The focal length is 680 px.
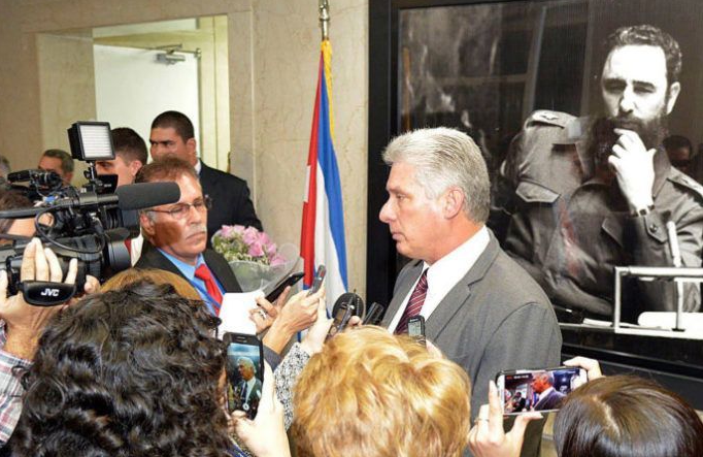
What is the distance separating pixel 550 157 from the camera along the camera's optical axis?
2833 mm

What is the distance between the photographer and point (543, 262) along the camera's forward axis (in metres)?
2.90

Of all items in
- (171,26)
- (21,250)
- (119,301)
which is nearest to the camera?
(119,301)

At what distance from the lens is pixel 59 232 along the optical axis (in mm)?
1483

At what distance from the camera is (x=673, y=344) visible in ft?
8.70

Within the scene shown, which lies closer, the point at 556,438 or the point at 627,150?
the point at 556,438

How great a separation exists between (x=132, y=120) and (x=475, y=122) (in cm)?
495

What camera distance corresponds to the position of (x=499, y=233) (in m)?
3.01

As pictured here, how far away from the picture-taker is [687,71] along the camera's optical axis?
251 centimetres

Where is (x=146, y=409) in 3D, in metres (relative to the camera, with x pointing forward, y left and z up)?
(0.99, 0.30, -0.26)

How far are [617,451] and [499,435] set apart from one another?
9.2 inches

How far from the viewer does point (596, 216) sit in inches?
108

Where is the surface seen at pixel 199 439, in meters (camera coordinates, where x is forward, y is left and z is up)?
(1.03, 0.23, -0.32)

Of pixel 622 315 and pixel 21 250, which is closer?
pixel 21 250

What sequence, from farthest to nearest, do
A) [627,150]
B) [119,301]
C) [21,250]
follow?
1. [627,150]
2. [21,250]
3. [119,301]

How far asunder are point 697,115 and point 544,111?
57 cm

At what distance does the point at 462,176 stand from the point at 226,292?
113cm

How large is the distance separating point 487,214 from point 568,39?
1.14 metres

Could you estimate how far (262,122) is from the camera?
382 cm

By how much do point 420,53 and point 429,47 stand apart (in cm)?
5

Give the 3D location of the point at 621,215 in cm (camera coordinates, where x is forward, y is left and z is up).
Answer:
(269, -106, 5)

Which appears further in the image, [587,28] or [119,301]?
[587,28]

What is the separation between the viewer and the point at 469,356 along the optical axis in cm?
171
